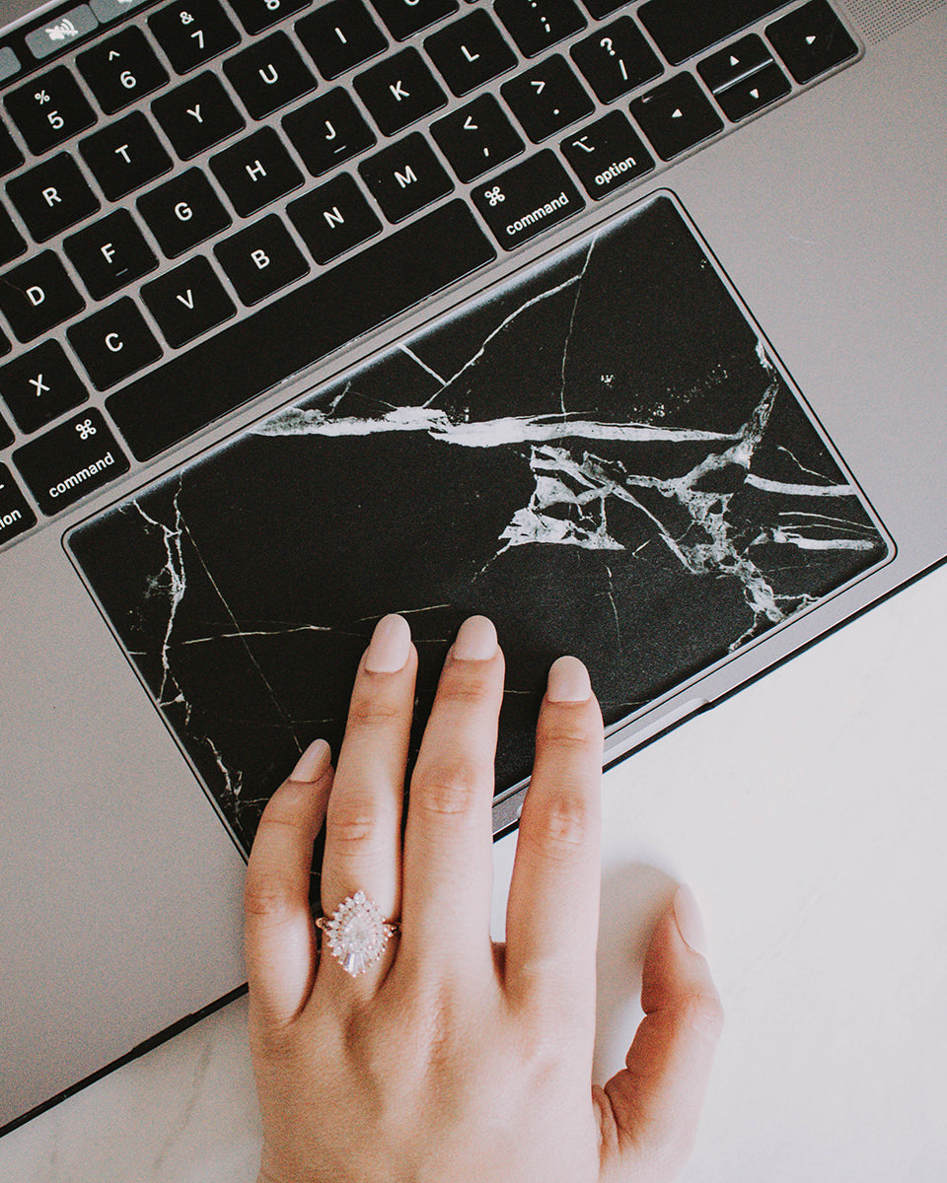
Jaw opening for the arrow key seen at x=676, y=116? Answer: 1.8 cm
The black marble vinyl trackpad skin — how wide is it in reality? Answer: 15.8 cm
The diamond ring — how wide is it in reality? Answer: 1.9 cm
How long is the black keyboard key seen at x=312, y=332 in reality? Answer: 8.9 cm
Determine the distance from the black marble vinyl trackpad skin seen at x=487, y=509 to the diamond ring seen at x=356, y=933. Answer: 9.8 cm
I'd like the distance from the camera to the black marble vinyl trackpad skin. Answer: 20.6 cm
